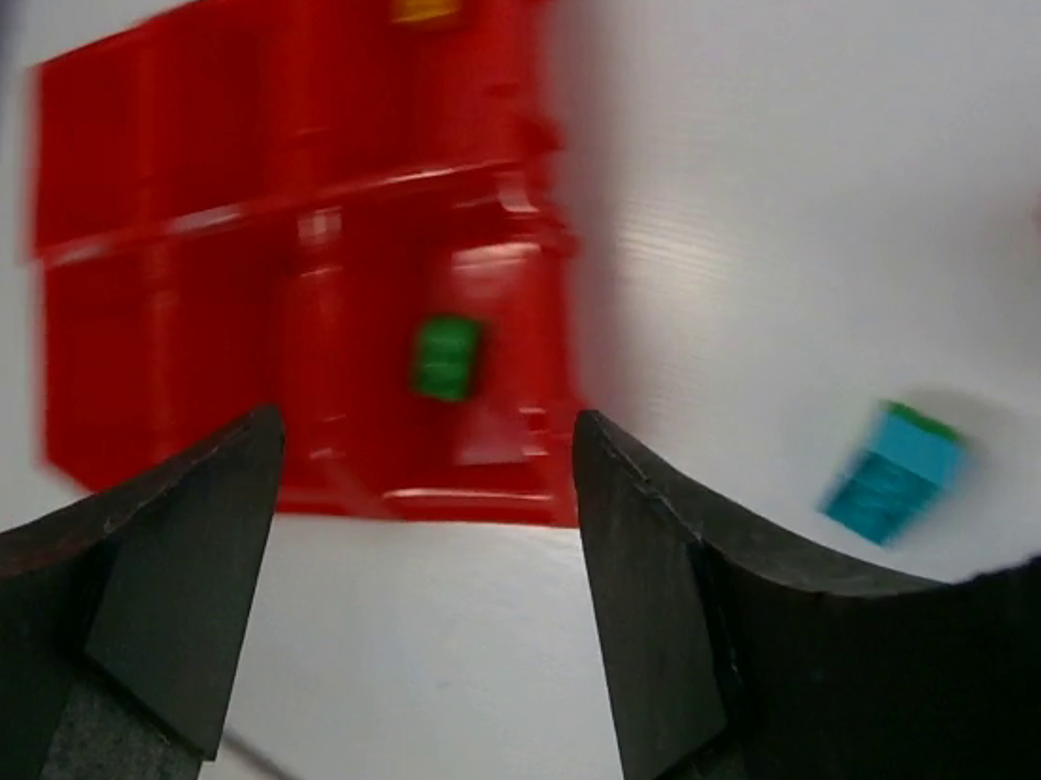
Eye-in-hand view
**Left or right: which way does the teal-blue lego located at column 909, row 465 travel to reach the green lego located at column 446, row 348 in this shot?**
left

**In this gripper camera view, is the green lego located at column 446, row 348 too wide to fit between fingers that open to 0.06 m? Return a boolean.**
False

